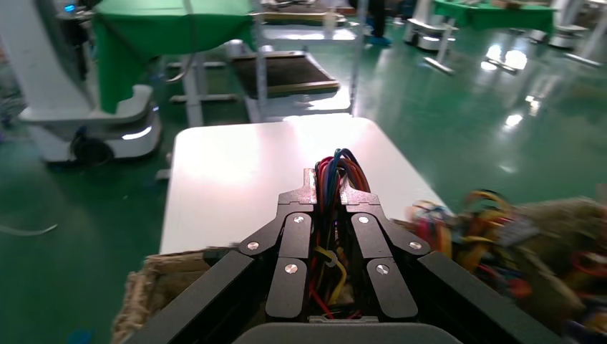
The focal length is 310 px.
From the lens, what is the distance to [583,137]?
2377mm

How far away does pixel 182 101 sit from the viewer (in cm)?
249.2

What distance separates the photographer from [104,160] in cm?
174.0

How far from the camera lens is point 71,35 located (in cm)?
131.6

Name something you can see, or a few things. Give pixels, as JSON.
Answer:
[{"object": "brown pulp carton", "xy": [154, 279]}]

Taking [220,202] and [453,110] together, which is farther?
[453,110]

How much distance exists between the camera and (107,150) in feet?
5.637

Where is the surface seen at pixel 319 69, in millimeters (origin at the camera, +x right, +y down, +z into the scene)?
(83, -645, 1893)

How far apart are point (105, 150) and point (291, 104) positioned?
106.6 centimetres

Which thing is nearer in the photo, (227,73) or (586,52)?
(227,73)

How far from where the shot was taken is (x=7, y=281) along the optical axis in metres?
1.199

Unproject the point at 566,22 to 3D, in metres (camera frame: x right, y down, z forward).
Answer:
(4.036, -2.368, 4.793)

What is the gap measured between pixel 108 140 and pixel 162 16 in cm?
89.6

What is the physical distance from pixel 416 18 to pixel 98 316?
15.163 feet

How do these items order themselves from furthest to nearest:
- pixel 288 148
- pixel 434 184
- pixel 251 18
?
pixel 434 184
pixel 251 18
pixel 288 148

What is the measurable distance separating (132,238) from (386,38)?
407.2 centimetres

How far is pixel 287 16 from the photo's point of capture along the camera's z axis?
5.133 ft

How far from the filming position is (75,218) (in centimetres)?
145.9
